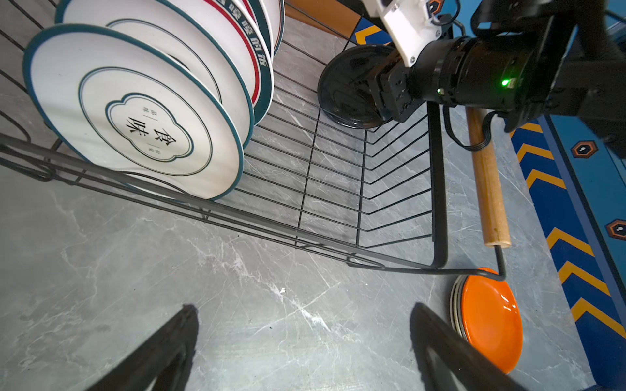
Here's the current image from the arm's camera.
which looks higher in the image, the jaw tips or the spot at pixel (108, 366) The jaw tips.
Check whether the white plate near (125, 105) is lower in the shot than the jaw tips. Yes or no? No.
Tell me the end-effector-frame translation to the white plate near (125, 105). Left 153 millimeters, up 66 millimeters, forward 141 millimeters.
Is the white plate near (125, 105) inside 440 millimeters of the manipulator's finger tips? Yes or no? Yes.
